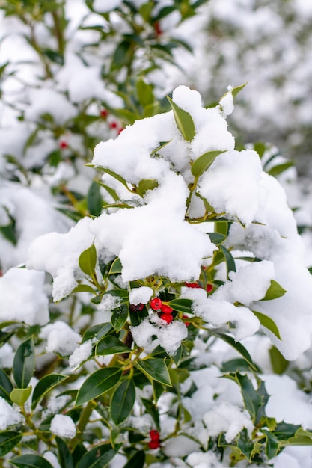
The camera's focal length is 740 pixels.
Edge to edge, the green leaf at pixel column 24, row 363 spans 2.2 centimetres.
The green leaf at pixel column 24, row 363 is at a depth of 80.3 centimetres.
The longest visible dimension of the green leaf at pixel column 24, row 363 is 5.5 centimetres.
